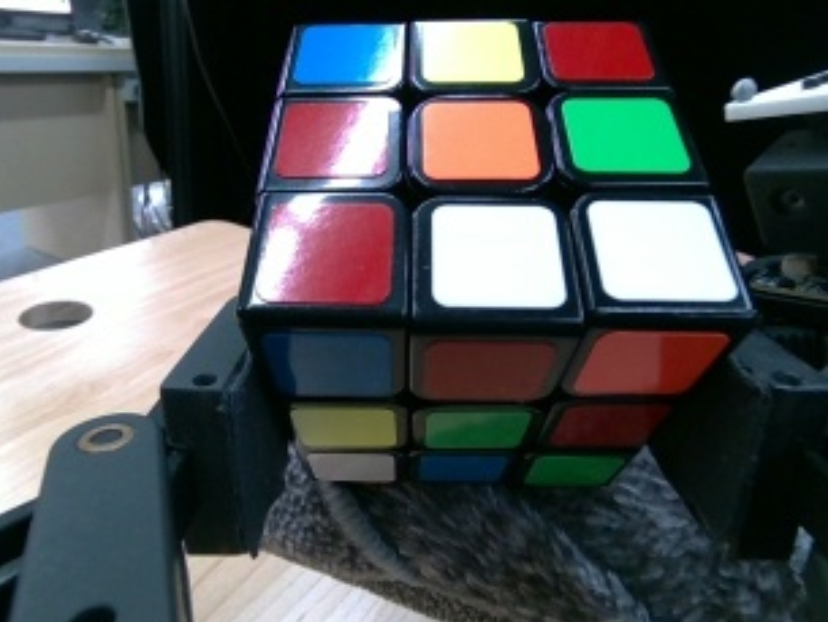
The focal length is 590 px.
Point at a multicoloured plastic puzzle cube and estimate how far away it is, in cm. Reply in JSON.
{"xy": [495, 305], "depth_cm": 6.8}
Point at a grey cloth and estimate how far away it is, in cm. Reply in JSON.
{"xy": [522, 563], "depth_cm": 12.8}
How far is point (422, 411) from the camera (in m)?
0.087
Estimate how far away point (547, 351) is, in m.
0.071
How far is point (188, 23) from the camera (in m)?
1.294
